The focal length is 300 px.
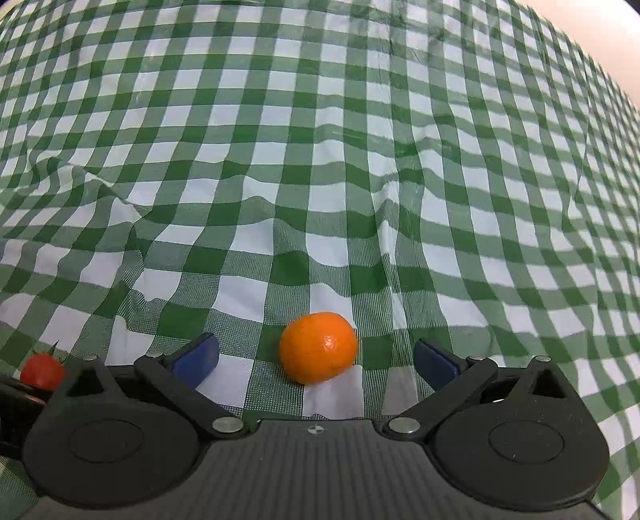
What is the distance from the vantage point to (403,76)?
32.4 centimetres

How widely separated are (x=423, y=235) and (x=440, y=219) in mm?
32

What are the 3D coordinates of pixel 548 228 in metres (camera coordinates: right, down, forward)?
(0.271, -0.046, 0.271)

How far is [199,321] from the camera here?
16.0 cm

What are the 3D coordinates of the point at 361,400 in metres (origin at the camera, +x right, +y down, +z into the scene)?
(0.022, 0.064, 0.134)

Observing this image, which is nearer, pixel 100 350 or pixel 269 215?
pixel 100 350

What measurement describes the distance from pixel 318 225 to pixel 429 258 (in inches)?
3.69

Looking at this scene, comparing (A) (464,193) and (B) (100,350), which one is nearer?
(B) (100,350)

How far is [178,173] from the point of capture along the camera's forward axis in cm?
26.3

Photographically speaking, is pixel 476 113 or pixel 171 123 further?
pixel 476 113

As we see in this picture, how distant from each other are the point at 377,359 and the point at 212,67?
374 mm

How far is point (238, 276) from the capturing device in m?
0.192

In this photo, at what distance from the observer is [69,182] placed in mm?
235

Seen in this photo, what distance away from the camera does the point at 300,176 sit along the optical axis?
27.1 cm

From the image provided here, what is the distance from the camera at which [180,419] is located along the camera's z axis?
55mm

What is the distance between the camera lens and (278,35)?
0.306 metres

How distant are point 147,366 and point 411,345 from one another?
0.137 meters
